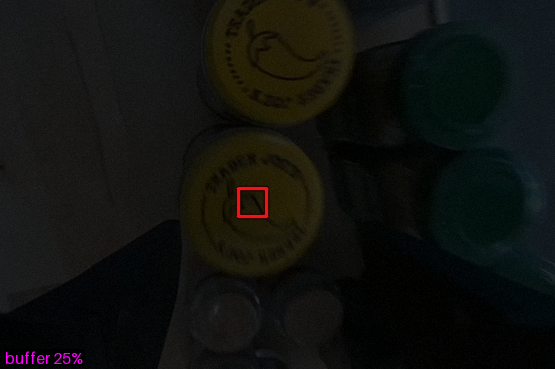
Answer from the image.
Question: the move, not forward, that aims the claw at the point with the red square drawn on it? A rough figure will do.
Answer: Centering the claw on the point with the red square drawn on it means moving it 6 mm to the left and 4 mm up.

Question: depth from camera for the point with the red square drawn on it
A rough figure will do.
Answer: From the viewpoint of this photo, the point with the red square drawn on it is 122 mm away.

